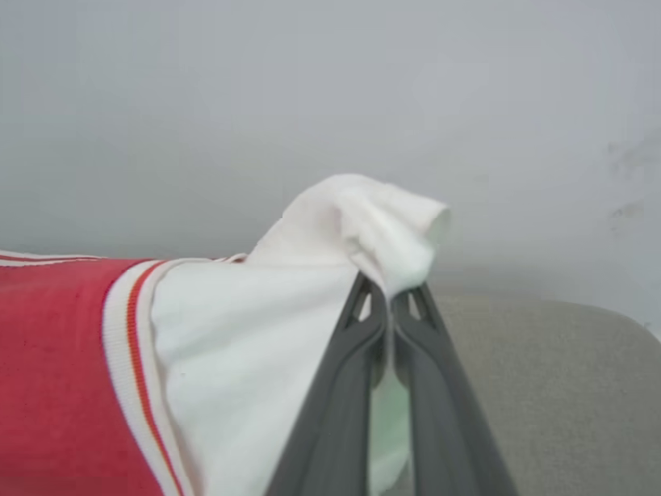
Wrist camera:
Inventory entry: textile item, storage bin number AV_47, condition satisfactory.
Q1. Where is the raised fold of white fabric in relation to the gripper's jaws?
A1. The raised fold of white fabric is between the tips of the gripper's jaws.

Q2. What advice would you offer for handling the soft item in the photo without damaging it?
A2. Grip gently and avoid snagging it.

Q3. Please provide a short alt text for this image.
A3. A dark gripper pinches a red and white striped cloth in front of a pale wall.

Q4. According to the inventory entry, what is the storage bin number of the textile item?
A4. AV_47

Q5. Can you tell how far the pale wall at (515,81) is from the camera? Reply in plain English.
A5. The camera sees the pale wall at (515,81) at a depth of 39.8 centimeters.

